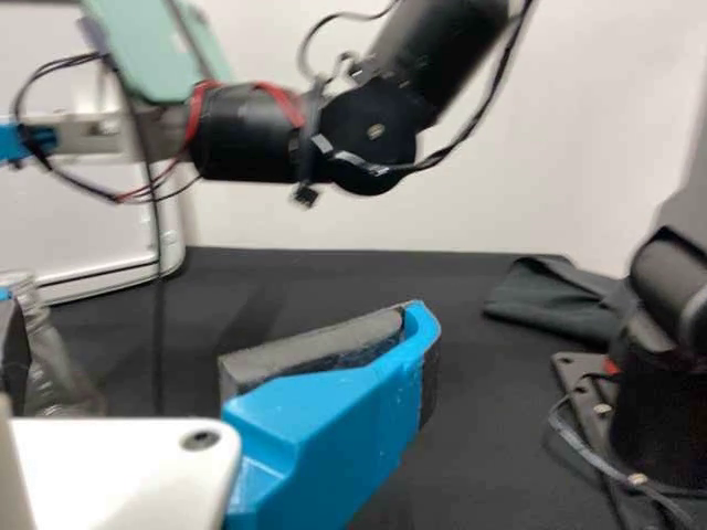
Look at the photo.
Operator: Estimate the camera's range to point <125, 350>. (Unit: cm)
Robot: 50.3 centimetres
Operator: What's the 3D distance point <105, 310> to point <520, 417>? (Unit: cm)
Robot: 47.4 centimetres
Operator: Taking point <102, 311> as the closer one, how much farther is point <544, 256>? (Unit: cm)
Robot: 15.0 centimetres
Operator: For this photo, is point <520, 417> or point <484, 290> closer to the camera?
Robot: point <520, 417>
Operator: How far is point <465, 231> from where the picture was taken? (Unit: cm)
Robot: 74.3 centimetres
